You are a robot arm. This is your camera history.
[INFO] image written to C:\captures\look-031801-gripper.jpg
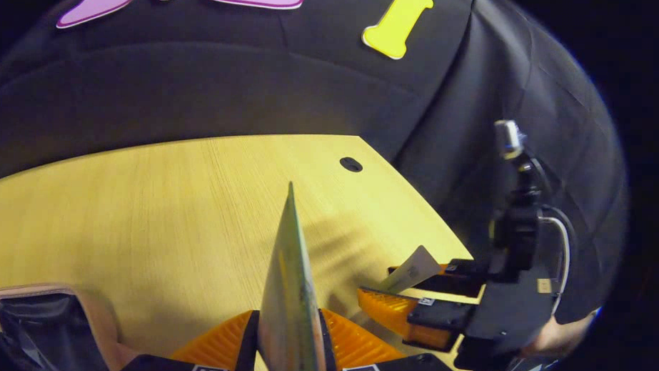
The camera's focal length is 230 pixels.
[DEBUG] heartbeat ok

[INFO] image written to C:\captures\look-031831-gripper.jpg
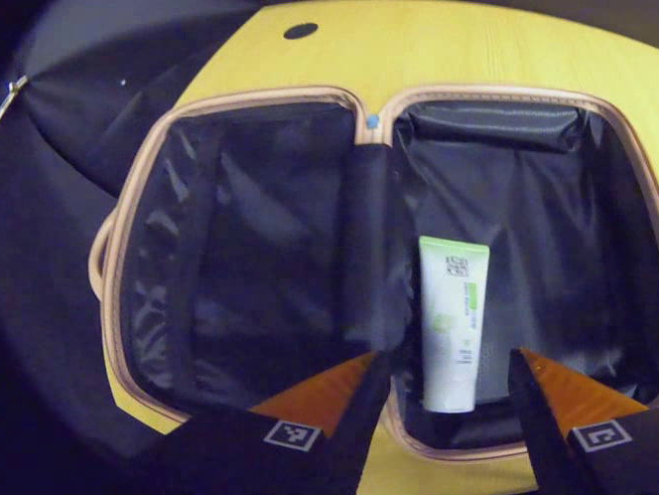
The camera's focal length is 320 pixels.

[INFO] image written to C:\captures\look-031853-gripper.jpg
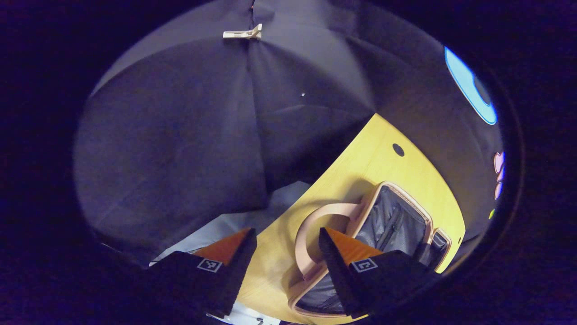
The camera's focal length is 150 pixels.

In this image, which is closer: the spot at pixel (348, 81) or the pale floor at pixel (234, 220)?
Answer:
Checking the spot at pixel (348, 81) against the pale floor at pixel (234, 220), the one with less depth is the spot at pixel (348, 81).
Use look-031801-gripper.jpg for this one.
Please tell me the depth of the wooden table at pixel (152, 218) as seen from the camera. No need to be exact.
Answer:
From where the picture was taken, the wooden table at pixel (152, 218) is about 24 centimeters away.
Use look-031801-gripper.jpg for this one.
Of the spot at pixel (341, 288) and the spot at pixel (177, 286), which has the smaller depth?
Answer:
Of the spot at pixel (341, 288) and the spot at pixel (177, 286), the shallower in depth is the spot at pixel (177, 286).
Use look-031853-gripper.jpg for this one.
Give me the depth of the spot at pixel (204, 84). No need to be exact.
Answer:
The depth of the spot at pixel (204, 84) is 23 centimeters.
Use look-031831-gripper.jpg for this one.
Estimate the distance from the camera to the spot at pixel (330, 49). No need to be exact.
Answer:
The spot at pixel (330, 49) sits 33 centimeters from the camera.
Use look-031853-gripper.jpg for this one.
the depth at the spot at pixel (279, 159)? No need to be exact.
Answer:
Looking through the camera, the spot at pixel (279, 159) is about 56 centimeters away.
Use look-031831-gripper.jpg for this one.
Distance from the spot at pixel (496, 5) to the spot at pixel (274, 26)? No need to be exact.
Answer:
Measured in 3D, the distance from the spot at pixel (274, 26) to the spot at pixel (496, 5) is 35 centimeters.
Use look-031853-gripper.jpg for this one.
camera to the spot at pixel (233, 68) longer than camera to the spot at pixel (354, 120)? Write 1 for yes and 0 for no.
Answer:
0
